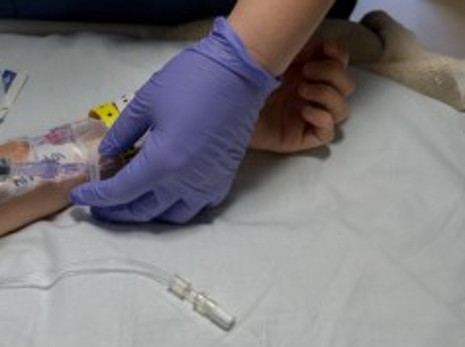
Q1. The white plastic connector at pixel column 201, row 302 and point column 275, row 48: distance? (in mm) Tell me briefly.
A1. Just about 202mm.

Q2. How far from the camera would you say the white plastic connector at pixel column 201, row 302 is? (in mm) Tell me briefly.
A2. Somewhere near 1061mm.

Q3. Say the depth of point column 375, row 302. (in mm) Tell me briefly.
A3. Depth: 1075mm.

Q4. Point column 91, row 122 is how far from the camera? (in mm) Tell me briefly.
A4. 1203mm from the camera.

Q5. Looking at this photo, what's the depth of point column 275, row 48? (in mm) Tell me briefly.
A5. Close to 1082mm.

